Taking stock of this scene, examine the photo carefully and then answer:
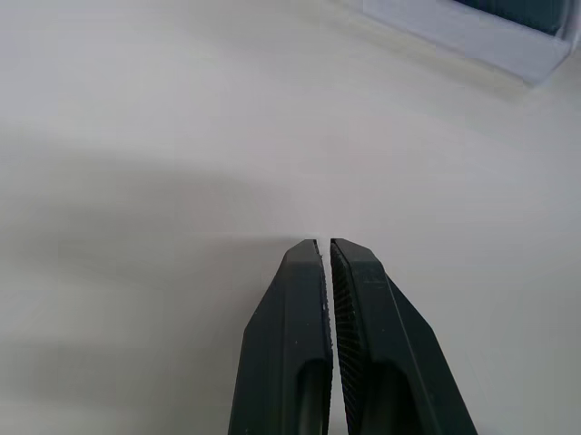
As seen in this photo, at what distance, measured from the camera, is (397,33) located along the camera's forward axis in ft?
0.46

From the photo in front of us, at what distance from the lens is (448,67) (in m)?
0.14

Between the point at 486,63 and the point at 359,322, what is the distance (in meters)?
0.13

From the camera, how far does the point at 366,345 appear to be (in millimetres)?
60

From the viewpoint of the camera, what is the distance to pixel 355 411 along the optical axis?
6.7 cm

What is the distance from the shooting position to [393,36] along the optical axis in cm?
13.8

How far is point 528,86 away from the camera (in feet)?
0.45

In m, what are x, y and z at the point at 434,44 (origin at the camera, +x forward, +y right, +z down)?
(0.139, 0.057, -0.069)

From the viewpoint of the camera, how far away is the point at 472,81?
0.443 ft

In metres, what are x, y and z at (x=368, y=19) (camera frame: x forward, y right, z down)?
(0.140, 0.031, -0.079)

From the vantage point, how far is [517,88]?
136mm

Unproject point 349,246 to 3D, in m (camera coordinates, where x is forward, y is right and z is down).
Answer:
(0.087, 0.014, 0.007)

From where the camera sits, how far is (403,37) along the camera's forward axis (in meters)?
0.14
